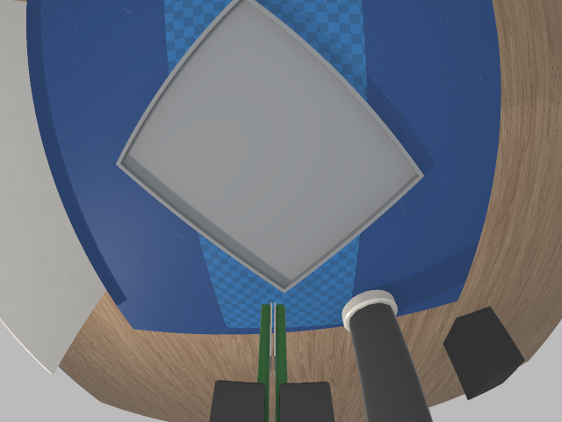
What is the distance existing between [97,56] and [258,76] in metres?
0.206

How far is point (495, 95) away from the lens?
21.7 cm

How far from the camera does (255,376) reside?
1.964 meters

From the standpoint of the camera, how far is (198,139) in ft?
0.830

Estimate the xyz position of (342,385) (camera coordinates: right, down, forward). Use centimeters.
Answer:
(62.5, 176.0, 207.4)

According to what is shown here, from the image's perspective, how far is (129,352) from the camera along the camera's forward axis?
193.1 cm

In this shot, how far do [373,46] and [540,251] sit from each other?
2519 mm

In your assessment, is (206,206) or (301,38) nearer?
(301,38)

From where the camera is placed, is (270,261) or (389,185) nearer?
(389,185)

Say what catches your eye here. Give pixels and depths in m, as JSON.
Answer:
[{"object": "tray", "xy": [266, 148], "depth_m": 0.258}]

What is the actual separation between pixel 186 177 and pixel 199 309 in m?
0.225

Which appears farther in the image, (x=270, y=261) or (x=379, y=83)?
(x=270, y=261)

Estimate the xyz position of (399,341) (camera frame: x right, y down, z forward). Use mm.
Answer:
(154, 170, 273)

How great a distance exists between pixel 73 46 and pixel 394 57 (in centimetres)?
38.6

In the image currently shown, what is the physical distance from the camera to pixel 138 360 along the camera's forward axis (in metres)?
1.983

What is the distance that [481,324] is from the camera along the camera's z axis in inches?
58.02

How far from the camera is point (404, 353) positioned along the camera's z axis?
255 millimetres

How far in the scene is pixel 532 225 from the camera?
4.037 ft
